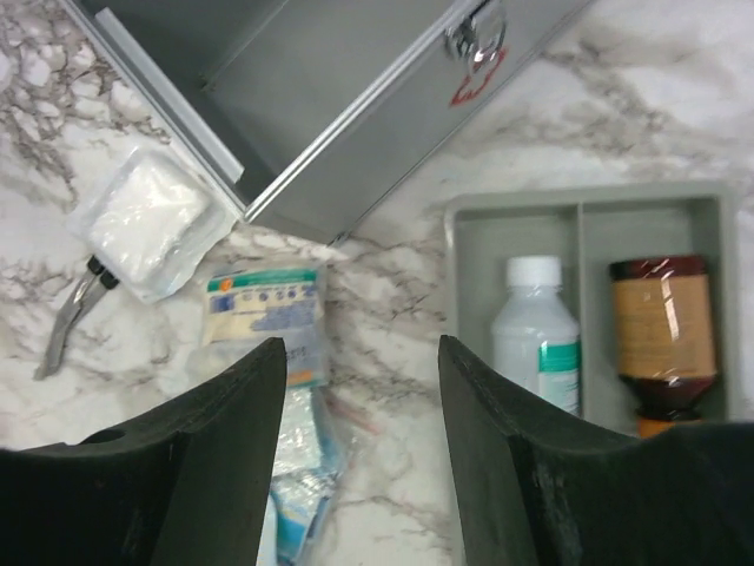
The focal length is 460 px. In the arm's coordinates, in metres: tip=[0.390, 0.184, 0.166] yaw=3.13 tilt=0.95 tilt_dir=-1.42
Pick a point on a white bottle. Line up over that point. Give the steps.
White bottle: at (535, 330)
Where the gripper would land: (421, 329)
Gap right in the image ≈ 0.064 m
Gap up in the image ≈ 0.001 m
Image right, in the arm's axes = (cos(yaw), sin(yaw)) = (cos(3.13), sin(3.13)) = (-1.000, 0.012)
Image up, in the arm's axes = (-sin(yaw), cos(yaw)) = (-0.012, -1.000)
Move = gap right × image right + gap up × image up = 0.064 × (-1.000, 0.012) + 0.001 × (-0.012, -1.000) = (-0.064, 0.000) m
Target = tip + move = (0.390, 0.184) + (-0.064, 0.000) = (0.326, 0.184) m
Distance to move = √((-0.064)² + 0.000²) = 0.064 m
Lined up to begin with (within 0.02 m)? 0.064 ≥ 0.02, so no
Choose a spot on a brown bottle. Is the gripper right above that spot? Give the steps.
Brown bottle: at (661, 294)
Where the gripper would land: (421, 329)
Gap right in the image ≈ 0.124 m
Gap up in the image ≈ 0.018 m
Image right, in the arm's axes = (cos(yaw), sin(yaw)) = (cos(3.13), sin(3.13)) = (-1.000, 0.012)
Image up, in the arm's axes = (-sin(yaw), cos(yaw)) = (-0.012, -1.000)
Move = gap right × image right + gap up × image up = 0.124 × (-1.000, 0.012) + 0.018 × (-0.012, -1.000) = (-0.124, -0.017) m
Target = tip + move = (0.390, 0.184) + (-0.124, -0.017) = (0.266, 0.167) m
Distance to move = √((-0.124)² + (-0.017)²) = 0.125 m
Lined up (within 0.02 m)? 0.125 ≥ 0.02, so no
